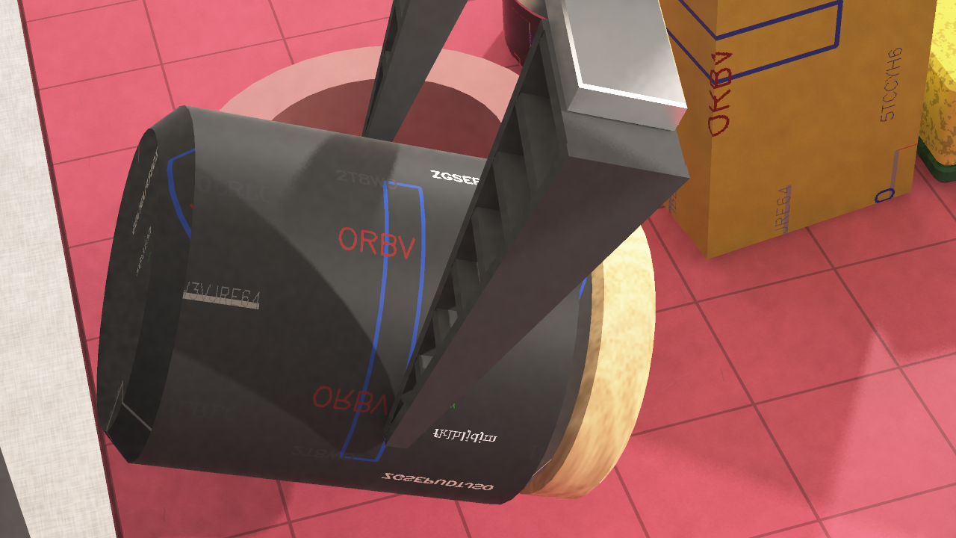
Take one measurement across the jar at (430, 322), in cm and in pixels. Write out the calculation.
True span ≈ 12.3 cm
Edge pixels: (107, 277), (651, 354)
Span in the image = √((651 − 107)² + (354 − 277)²) = 549 px
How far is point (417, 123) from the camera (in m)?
0.567
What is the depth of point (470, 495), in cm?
40.3
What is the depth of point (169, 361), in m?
0.360
